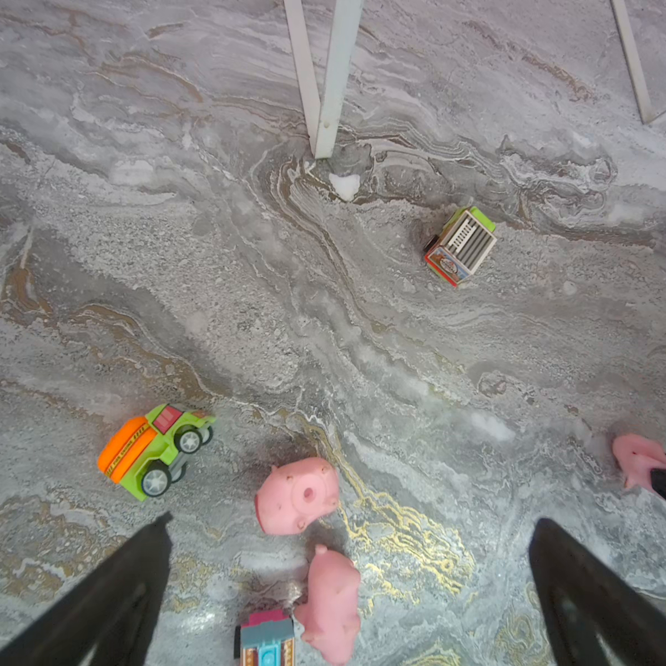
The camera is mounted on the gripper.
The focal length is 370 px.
(1) Whether the orange-green truck @ (153, 450) is to the gripper's right.
Solution: nope
(2) How far ahead, along the approach direction, is the orange-green truck @ (153, 450) from the gripper fingers in m? Leave out the unit.
Solution: 0.076
